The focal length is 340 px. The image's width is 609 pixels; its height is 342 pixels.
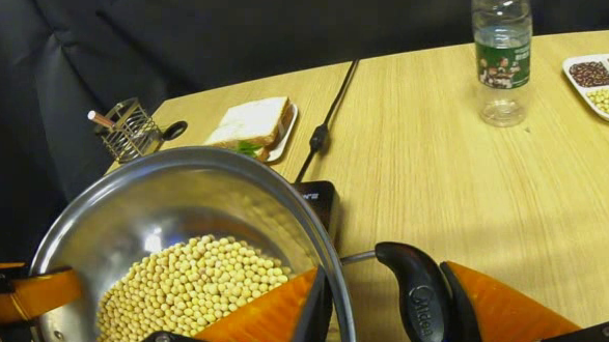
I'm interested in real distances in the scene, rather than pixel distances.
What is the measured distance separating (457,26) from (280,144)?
0.421 metres

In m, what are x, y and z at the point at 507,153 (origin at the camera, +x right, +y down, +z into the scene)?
(0.212, -0.015, 0.303)

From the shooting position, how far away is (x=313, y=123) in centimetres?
46.7

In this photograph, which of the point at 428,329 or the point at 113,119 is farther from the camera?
the point at 113,119

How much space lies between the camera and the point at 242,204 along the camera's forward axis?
0.712 ft

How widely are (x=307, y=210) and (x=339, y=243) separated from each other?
171 mm

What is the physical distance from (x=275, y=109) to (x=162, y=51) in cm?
43.1

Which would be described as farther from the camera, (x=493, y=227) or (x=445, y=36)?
(x=445, y=36)

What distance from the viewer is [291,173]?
0.406m

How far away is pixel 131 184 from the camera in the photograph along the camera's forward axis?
0.237m

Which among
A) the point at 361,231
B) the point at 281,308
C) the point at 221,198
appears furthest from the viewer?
the point at 361,231

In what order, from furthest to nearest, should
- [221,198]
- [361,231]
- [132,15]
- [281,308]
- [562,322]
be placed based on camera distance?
[132,15], [361,231], [221,198], [281,308], [562,322]

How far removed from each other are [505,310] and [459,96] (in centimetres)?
38.0

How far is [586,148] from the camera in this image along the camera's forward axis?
25.4 centimetres

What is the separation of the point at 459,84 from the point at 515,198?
0.234 m

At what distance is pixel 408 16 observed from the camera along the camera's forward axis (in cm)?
52.6

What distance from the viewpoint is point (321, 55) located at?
0.627m

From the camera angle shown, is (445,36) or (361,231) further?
(445,36)

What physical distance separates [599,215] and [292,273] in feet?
0.858

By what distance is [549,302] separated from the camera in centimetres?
18.5

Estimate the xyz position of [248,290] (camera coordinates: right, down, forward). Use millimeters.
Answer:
(-41, 92, 212)

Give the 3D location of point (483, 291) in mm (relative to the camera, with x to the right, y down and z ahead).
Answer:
(62, 54, 103)

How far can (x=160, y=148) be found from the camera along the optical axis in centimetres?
58.0
